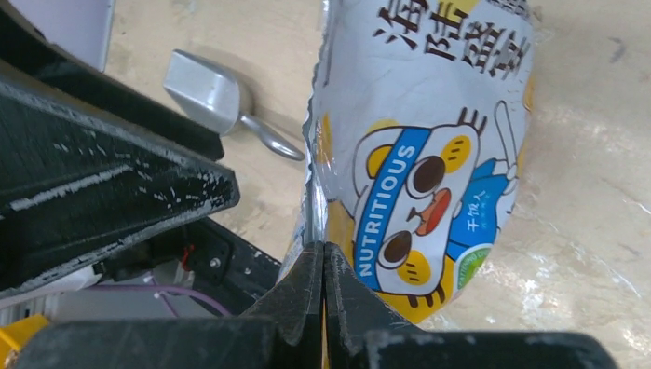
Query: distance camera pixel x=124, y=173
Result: Around 12.6 cm.
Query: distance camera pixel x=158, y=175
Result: Around 13.0 cm.
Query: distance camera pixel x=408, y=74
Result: Around 17.9 cm.
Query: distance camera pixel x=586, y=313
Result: Around 35.9 cm.
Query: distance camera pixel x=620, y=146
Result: Around 33.6 cm.
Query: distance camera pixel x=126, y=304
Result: Around 66.5 cm.
